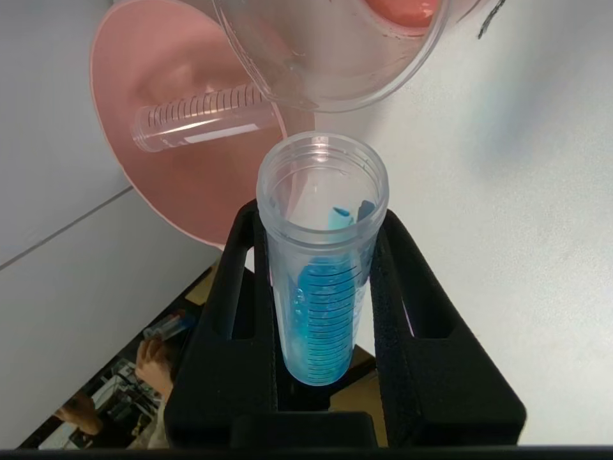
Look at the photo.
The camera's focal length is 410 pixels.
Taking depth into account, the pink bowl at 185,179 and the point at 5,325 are 26.6 cm apart.
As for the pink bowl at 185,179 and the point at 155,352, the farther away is the point at 155,352.
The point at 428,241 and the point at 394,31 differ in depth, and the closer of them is the point at 394,31.
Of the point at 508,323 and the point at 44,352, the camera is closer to the point at 508,323.
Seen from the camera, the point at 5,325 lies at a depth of 39.1 cm.
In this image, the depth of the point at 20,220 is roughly 33.7 cm.
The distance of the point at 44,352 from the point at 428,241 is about 46.9 cm.
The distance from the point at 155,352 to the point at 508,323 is 75.5 cm.
